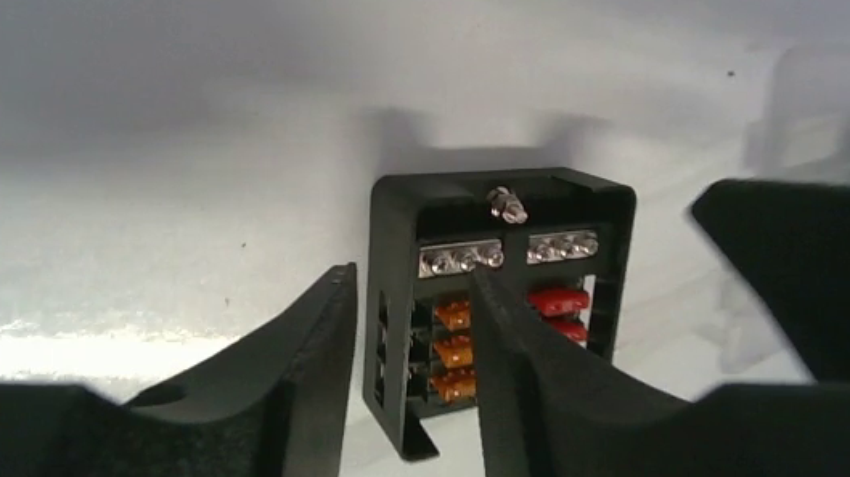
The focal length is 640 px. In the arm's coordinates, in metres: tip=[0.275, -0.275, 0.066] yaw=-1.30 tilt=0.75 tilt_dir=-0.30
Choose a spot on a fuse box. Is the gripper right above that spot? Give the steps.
Fuse box: pixel (550, 227)
Spot straight below the gripper: (320, 203)
Error right in the image ≈ 0.061 m
Error up in the image ≈ -0.007 m
Image right, in the arm's axes = (cos(yaw), sin(yaw)) = (cos(-1.30), sin(-1.30)) = (0.267, -0.964)
Image up, in the arm's axes = (-sin(yaw), cos(yaw)) = (0.964, 0.267)
Move = error right * image right + error up * image up = 0.061 * (0.267, -0.964) + (-0.007) * (0.964, 0.267) = (0.010, -0.061) m
Goal = tip + move = (0.275, -0.275) + (0.010, -0.061) = (0.285, -0.336) m
Distance to move = sqrt(0.010^2 + (-0.061)^2) = 0.062 m
Lined up (within 0.02 m)? 0.062 >= 0.02, so no
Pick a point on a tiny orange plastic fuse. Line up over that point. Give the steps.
Tiny orange plastic fuse: pixel (453, 350)
Spot straight below the gripper: (320, 203)
Error right in the image ≈ 0.029 m
Error up in the image ≈ -0.043 m
Image right, in the arm's axes = (cos(yaw), sin(yaw)) = (cos(-1.30), sin(-1.30)) = (0.267, -0.964)
Image up, in the arm's axes = (-sin(yaw), cos(yaw)) = (0.964, 0.267)
Move = error right * image right + error up * image up = 0.029 * (0.267, -0.964) + (-0.043) * (0.964, 0.267) = (-0.034, -0.039) m
Goal = tip + move = (0.275, -0.275) + (-0.034, -0.039) = (0.241, -0.314) m
Distance to move = sqrt((-0.034)^2 + (-0.039)^2) = 0.052 m
Lined up to begin with (within 0.02 m)? 0.052 >= 0.02, so no
